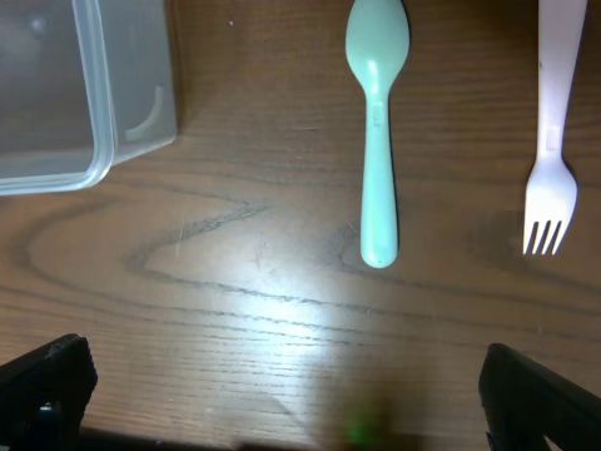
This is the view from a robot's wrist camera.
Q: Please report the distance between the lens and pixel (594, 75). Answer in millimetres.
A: 217 millimetres
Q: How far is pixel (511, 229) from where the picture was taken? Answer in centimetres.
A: 24 centimetres
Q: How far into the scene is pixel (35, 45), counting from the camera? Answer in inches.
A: 10 inches
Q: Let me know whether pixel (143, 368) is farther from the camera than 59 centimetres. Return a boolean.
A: False
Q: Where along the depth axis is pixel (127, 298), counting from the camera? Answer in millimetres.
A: 293 millimetres
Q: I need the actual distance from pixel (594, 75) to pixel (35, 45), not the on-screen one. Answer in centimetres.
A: 33 centimetres
